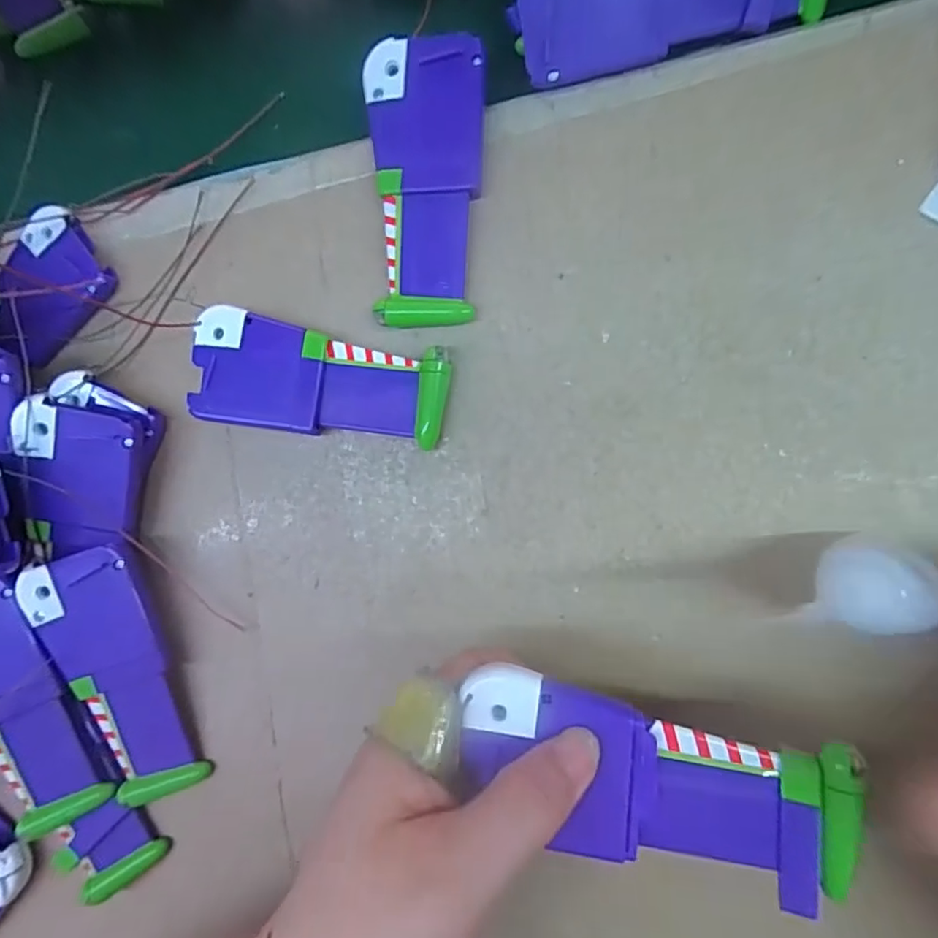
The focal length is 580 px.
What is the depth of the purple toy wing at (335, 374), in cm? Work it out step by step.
Edges: (191, 359), (447, 400)
Actual span ≈ 11.7 cm
Apparent span = √((447 - 191)² + (400 - 359)²) = 259 px
Depth = focal length × actual span / apparent span = 580 × 11.7 / 259 = 26.2 cm
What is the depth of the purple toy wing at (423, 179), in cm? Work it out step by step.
Edges: (423, 36), (423, 327)
Actual span ≈ 12.6 cm
Apparent span = 327 - 36 = 291 px
Depth = focal length × actual span / apparent span = 580 × 12.6 / 291 = 25.1 cm
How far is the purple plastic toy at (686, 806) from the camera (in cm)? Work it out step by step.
Edges: (460, 743), (862, 841)
Actual span ≈ 12.9 cm
Apparent span = √((862 - 460)² + (841 - 743)²) = 414 px
Depth = focal length × actual span / apparent span = 580 × 12.9 / 414 = 18.1 cm
